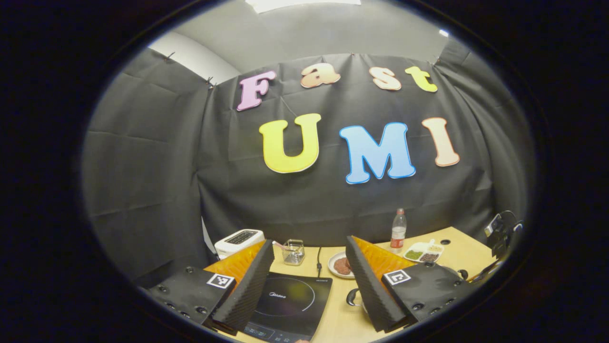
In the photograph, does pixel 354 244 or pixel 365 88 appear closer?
pixel 354 244

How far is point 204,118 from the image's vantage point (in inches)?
35.99

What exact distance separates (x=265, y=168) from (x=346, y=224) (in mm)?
527

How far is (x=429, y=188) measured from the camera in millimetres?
577

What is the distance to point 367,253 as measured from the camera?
10.4 cm

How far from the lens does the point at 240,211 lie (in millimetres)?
813

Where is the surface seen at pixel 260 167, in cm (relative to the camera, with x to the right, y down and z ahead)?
(-23.5, -3.9, 79.4)

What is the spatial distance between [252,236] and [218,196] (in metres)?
0.46

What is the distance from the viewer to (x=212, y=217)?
0.83 m

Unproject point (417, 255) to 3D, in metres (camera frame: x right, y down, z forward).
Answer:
(0.452, 0.371, 0.395)

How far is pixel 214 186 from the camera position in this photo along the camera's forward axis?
85.4 cm

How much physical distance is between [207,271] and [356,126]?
797 millimetres

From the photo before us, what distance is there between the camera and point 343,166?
0.70 metres

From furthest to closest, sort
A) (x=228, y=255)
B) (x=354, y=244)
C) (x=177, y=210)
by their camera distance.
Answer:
(x=177, y=210) > (x=228, y=255) > (x=354, y=244)

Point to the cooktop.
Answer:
(290, 305)

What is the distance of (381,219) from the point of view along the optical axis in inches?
25.12

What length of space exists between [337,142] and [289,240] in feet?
1.88

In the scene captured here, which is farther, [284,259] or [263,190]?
[263,190]
